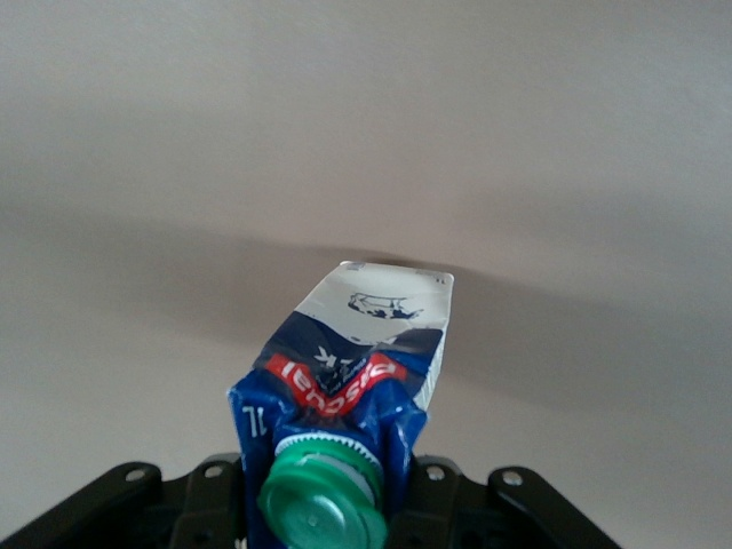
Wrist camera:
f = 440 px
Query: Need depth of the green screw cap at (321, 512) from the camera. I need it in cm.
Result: The depth is 10.1 centimetres.
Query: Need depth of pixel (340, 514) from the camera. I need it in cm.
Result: The depth is 10.0 centimetres.
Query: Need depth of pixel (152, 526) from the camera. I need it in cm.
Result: The depth is 10.1 centimetres.
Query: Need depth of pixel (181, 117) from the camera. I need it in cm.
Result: The depth is 30.5 centimetres.
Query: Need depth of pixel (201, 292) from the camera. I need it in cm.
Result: The depth is 35.5 centimetres.
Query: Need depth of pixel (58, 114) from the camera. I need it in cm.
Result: The depth is 31.4 centimetres.
